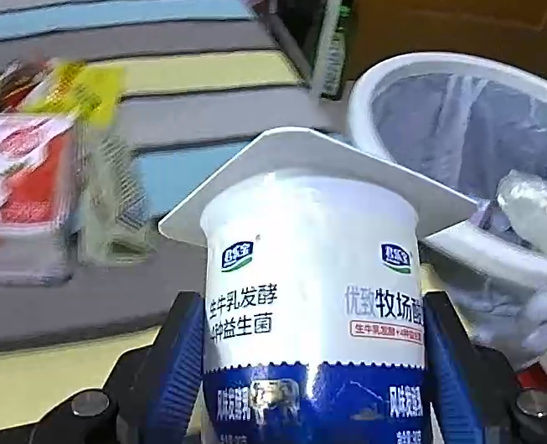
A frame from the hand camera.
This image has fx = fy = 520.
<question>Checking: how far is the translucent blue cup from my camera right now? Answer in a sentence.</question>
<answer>This image doesn't seem to have a translucent blue cup in it.</answer>
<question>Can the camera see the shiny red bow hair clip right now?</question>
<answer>no</answer>
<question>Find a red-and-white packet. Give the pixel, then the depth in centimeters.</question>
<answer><12, 195>, 18.9 cm</answer>
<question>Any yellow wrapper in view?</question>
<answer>yes</answer>
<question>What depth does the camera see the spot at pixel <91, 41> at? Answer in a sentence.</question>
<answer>Its depth is about 34.4 cm.</answer>
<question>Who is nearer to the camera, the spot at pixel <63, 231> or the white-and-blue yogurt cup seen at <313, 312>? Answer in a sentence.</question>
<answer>The white-and-blue yogurt cup seen at <313, 312> is nearer.</answer>
